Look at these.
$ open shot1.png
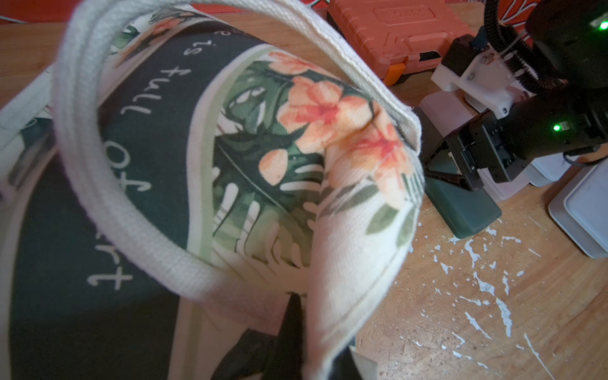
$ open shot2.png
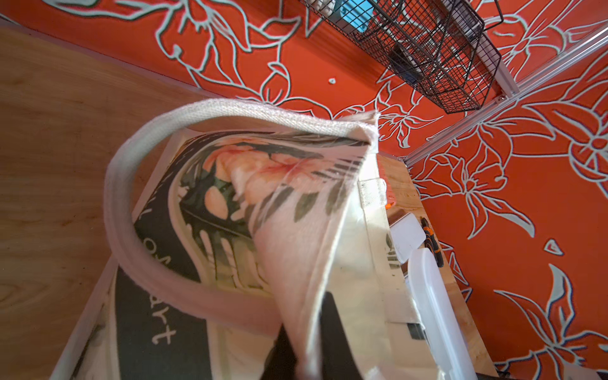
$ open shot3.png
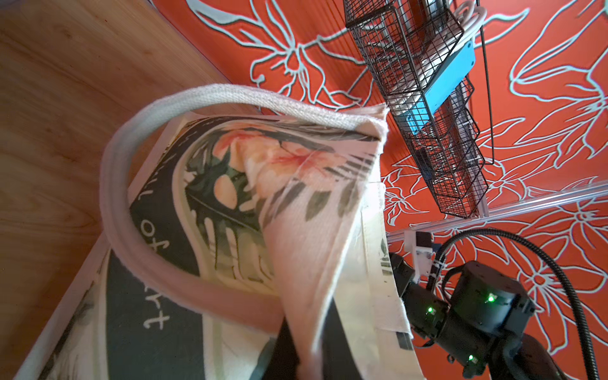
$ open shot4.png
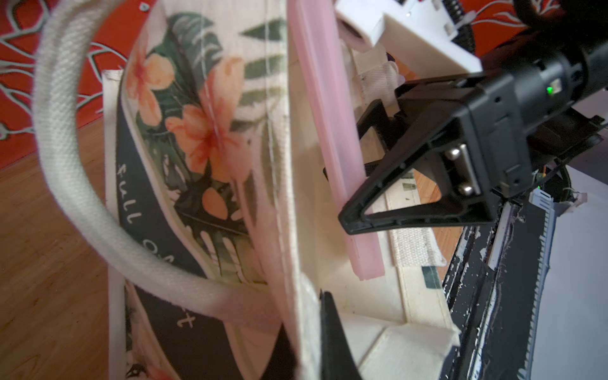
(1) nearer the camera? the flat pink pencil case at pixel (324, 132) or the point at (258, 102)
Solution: The point at (258, 102).
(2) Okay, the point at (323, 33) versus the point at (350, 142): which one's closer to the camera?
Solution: The point at (323, 33).
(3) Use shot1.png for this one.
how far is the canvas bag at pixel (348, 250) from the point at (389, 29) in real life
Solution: 43.9 centimeters.
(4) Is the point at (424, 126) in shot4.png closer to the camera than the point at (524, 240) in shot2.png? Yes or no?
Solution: Yes.
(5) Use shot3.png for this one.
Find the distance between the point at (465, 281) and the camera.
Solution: 28.6 centimeters.
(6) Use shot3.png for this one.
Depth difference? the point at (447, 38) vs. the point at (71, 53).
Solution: 7.5 centimeters.
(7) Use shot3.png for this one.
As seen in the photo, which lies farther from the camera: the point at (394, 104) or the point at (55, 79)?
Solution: The point at (394, 104).
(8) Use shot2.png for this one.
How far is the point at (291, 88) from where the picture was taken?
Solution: 52.6 centimeters.
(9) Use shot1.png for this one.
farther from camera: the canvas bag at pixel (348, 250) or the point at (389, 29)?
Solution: The point at (389, 29).
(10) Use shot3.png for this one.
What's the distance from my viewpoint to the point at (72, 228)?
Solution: 20.6 centimeters.
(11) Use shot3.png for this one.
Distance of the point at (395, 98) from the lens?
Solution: 34.7 centimeters.
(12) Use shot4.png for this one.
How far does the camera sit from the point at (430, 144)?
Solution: 10.4 centimeters.
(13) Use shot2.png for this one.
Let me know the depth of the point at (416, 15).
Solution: 42.1 centimeters.
